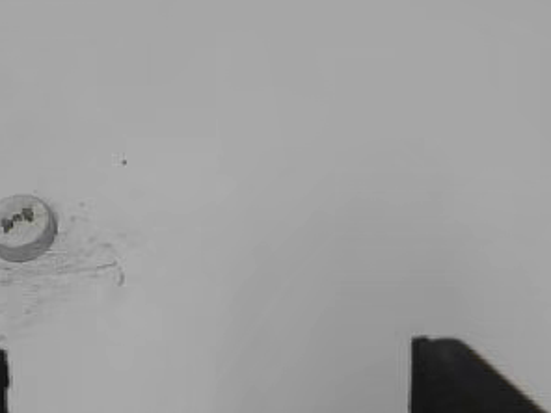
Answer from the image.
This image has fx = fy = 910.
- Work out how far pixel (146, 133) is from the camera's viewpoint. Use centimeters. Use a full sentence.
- Pixel (146, 133) is at a depth of 45.0 cm.
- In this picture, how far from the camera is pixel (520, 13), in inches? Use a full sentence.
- The depth of pixel (520, 13) is 19.6 in.
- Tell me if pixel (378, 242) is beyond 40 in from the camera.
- no
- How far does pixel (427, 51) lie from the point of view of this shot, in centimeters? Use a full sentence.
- Seen from the camera, pixel (427, 51) lies at a depth of 48.2 cm.
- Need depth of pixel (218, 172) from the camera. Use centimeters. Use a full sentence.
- The distance between the lens and pixel (218, 172) is 43.6 cm.
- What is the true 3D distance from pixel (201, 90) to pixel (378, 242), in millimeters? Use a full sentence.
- Pixel (201, 90) and pixel (378, 242) sit about 125 mm from each other.
